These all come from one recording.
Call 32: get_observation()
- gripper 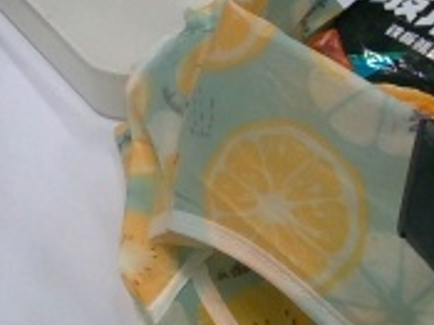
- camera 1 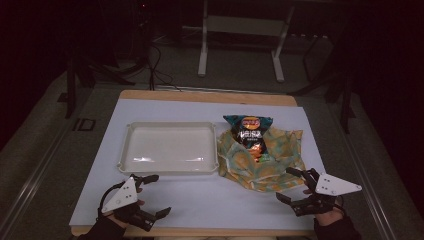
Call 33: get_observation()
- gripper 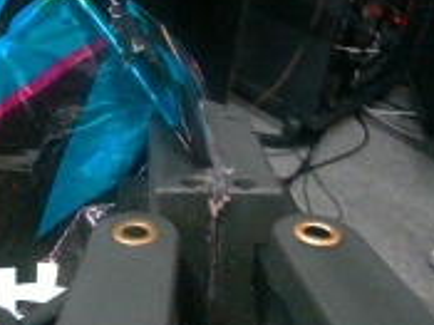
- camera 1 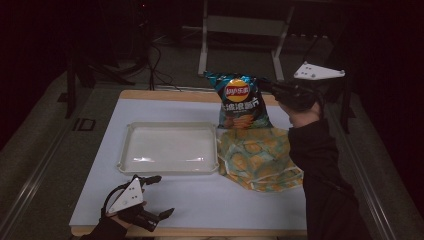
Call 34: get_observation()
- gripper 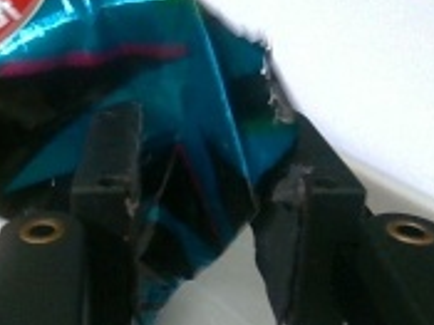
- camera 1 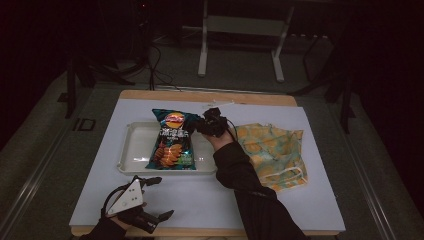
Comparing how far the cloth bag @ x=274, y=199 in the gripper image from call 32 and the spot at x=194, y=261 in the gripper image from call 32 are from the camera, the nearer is the cloth bag @ x=274, y=199 in the gripper image from call 32.
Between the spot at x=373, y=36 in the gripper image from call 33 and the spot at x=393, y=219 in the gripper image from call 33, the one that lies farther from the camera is the spot at x=373, y=36 in the gripper image from call 33.
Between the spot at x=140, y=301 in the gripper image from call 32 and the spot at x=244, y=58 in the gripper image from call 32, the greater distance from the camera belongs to the spot at x=140, y=301 in the gripper image from call 32.
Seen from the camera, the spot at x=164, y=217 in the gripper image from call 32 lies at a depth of 21 centimeters.
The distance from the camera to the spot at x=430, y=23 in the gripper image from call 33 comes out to 193 centimeters.
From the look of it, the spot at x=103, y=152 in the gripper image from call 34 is 9 centimeters from the camera.
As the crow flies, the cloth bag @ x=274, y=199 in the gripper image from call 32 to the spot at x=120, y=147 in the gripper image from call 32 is 15 centimeters.
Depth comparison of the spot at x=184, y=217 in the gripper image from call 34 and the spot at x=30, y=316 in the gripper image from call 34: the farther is the spot at x=184, y=217 in the gripper image from call 34.
